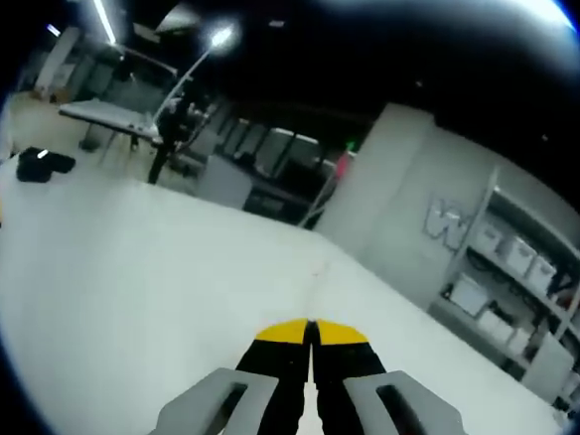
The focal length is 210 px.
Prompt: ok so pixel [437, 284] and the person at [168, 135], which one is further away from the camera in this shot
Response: Pixel [437, 284].

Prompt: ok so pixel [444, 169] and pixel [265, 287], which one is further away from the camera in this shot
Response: Pixel [444, 169].

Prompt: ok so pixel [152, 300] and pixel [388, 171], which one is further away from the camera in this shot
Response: Pixel [388, 171].

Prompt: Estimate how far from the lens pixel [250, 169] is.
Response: 2.47 m.

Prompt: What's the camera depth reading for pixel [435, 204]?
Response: 2.12 m.

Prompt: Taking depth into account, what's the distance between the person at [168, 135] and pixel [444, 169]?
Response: 2.87 m.

